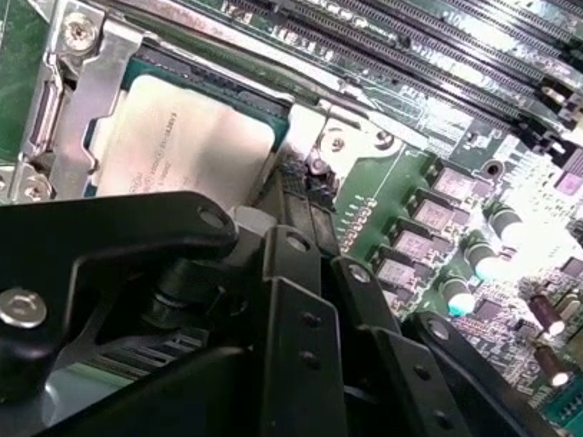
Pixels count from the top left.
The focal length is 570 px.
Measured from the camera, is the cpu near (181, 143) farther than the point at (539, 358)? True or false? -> false
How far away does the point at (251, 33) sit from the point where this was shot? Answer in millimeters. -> 140 mm
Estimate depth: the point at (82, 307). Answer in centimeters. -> 9.3 cm
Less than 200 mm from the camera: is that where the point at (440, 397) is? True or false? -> true
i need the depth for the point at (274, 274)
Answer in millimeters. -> 103 mm
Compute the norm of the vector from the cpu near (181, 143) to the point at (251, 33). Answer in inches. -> 1.3 in
